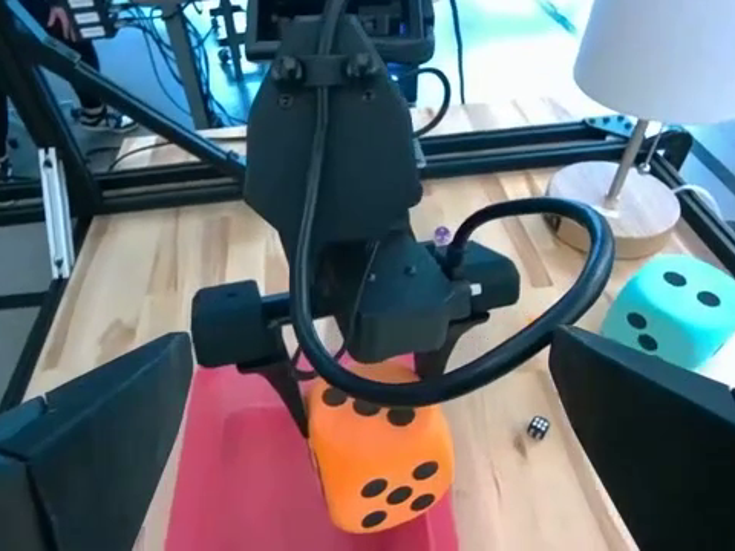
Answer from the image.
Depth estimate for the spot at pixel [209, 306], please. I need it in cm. 25.2
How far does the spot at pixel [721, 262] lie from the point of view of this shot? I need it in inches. 21.8
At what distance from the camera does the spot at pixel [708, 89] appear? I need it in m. 0.422
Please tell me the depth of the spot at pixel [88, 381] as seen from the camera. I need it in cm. 7.7
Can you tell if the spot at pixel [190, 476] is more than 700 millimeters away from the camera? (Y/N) N
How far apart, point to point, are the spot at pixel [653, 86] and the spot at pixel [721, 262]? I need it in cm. 23.5
